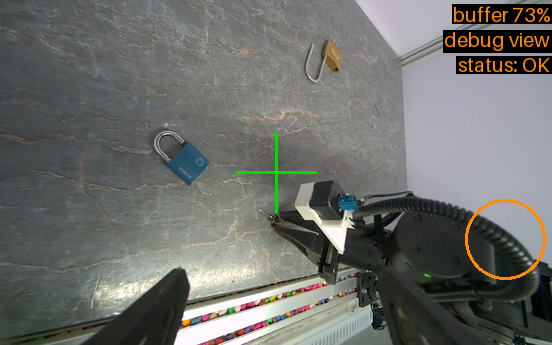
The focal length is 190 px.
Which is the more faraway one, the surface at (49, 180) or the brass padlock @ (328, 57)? the brass padlock @ (328, 57)
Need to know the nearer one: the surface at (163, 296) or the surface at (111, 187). the surface at (163, 296)
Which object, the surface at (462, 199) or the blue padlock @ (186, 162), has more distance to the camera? the surface at (462, 199)
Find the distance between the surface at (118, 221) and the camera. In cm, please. 20.1 cm
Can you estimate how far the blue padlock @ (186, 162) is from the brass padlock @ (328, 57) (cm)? 38.9 cm
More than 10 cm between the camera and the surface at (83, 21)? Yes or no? yes
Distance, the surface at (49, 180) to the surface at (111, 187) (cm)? 4.3 cm
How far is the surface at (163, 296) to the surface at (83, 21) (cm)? 27.2 cm
